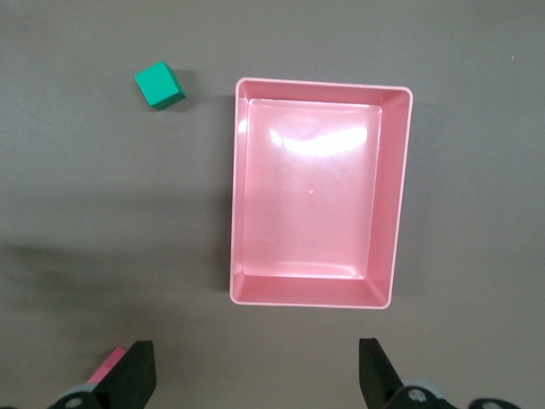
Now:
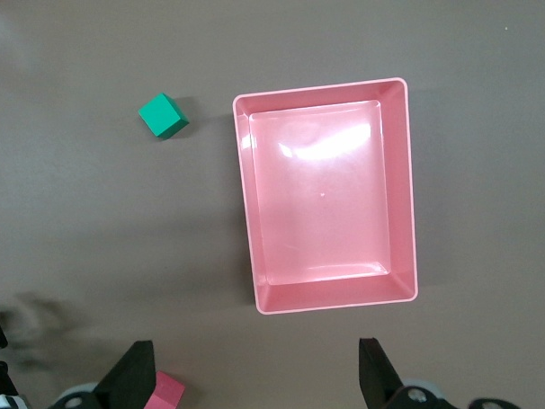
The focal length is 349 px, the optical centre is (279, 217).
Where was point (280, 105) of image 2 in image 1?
[282, 95]
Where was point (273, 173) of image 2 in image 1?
[265, 163]
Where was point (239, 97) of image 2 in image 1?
[244, 80]
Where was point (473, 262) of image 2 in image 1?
[445, 278]
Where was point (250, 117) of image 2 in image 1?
[250, 102]
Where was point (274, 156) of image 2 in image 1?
[269, 146]
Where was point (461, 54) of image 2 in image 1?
[467, 74]
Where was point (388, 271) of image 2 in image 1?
[363, 276]
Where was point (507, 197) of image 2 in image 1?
[487, 221]
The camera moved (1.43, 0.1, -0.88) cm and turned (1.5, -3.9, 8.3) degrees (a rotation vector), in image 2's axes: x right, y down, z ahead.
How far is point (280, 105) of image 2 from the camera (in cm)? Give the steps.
Match in image 1: (282, 95)
Lens distortion: small
Without the rotation = (282, 95) rotated by (-1.5, 3.9, -8.3) degrees = (289, 104)
Disparity in x = 289 - 280 = 9 px, too small to triangulate
Depth ≈ 54.6 cm
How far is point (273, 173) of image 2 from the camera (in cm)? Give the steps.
Match in image 1: (265, 163)
Lens distortion: small
Without the rotation = (265, 163) rotated by (-1.5, 3.9, -8.3) degrees = (282, 173)
Disparity in x = 282 - 273 = 9 px, too small to triangulate
Depth ≈ 59.1 cm
